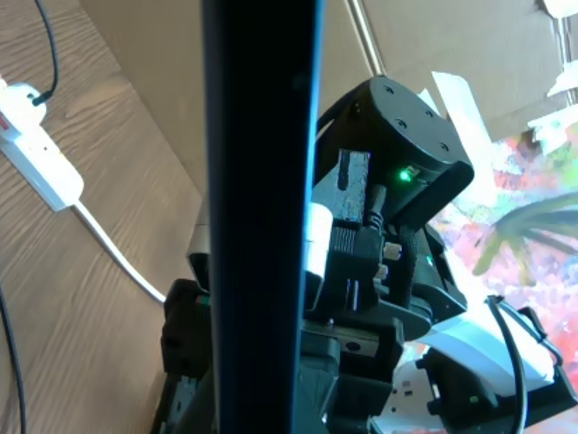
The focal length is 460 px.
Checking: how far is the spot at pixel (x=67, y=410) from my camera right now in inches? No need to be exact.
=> 18 in.
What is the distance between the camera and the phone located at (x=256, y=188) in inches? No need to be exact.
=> 2 in.
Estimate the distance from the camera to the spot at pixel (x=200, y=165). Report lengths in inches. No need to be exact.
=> 37 in.
